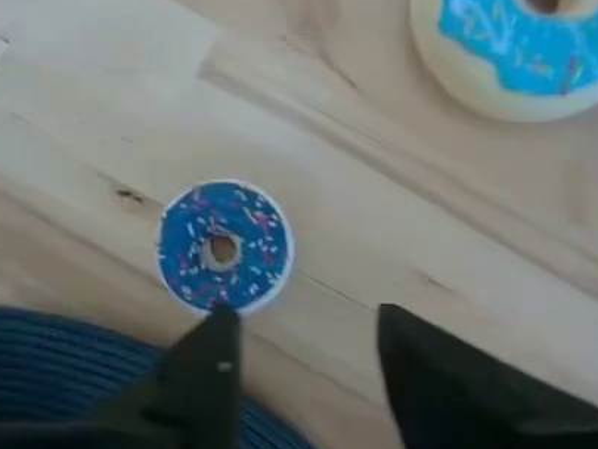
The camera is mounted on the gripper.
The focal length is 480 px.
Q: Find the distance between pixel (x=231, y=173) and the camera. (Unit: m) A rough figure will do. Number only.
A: 0.18
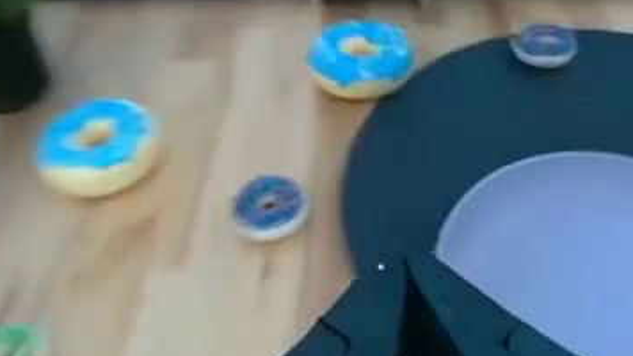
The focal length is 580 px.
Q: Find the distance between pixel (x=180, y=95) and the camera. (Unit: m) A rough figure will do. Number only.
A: 0.49
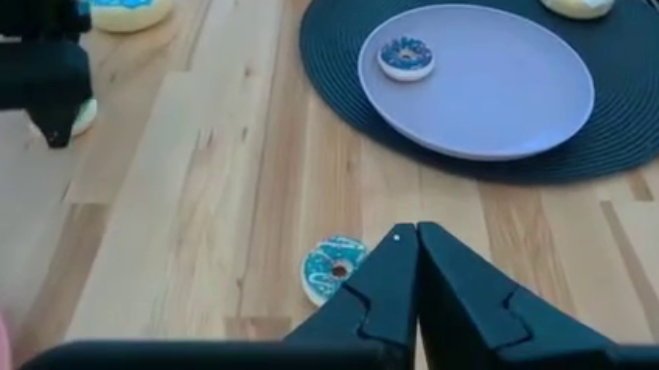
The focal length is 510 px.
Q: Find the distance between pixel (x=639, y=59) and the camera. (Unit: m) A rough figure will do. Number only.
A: 0.46
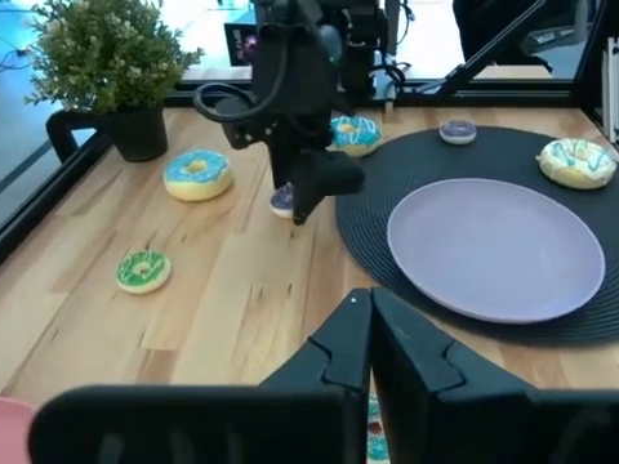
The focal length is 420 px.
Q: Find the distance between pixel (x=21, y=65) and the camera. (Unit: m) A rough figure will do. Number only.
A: 3.77
